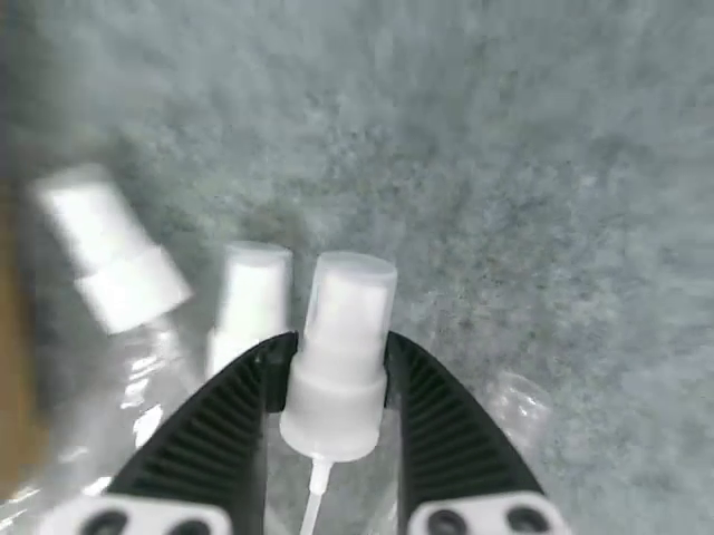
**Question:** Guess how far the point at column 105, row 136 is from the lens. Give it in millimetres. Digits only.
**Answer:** 135

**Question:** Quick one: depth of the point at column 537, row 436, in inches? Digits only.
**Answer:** 6.5

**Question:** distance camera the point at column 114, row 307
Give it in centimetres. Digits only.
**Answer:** 14.1

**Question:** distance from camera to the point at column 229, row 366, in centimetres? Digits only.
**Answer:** 11.6

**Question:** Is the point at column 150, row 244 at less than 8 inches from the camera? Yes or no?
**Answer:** yes

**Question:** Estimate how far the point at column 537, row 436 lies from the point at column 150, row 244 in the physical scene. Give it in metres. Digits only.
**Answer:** 0.135

